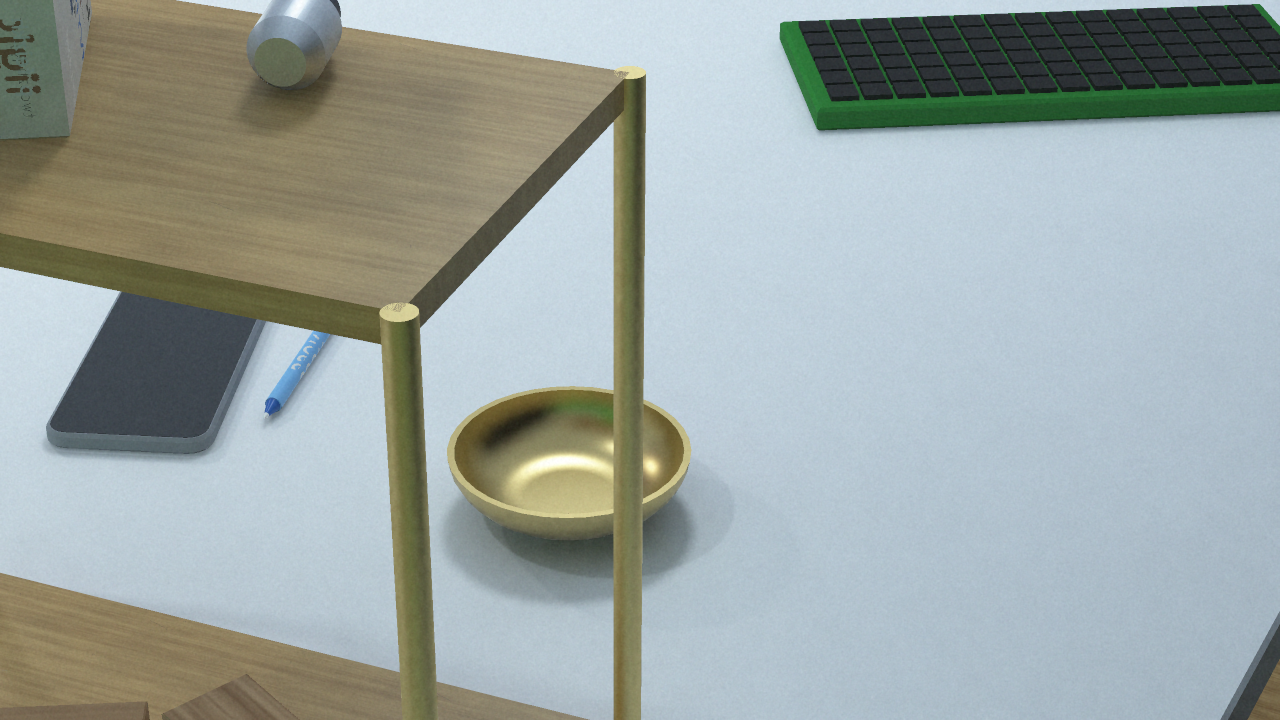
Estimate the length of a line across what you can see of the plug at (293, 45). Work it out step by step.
Actual size ~ 2.7 cm
Endpoints: (247, 45), (337, 45)
Size in pixels = 337 - 247 = 90 px
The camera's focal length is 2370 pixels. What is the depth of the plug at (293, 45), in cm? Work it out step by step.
Distance = focal length * actual size / size in pixels = 2370 * 2.7 / 90 = 71.1 cm
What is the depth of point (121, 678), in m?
0.886
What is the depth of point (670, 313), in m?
1.151
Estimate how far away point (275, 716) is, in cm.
81.3
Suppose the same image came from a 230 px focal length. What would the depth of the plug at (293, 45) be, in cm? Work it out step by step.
Distance = focal length * actual size / size in pixels = 230 * 2.7 / 90 = 6.9 cm
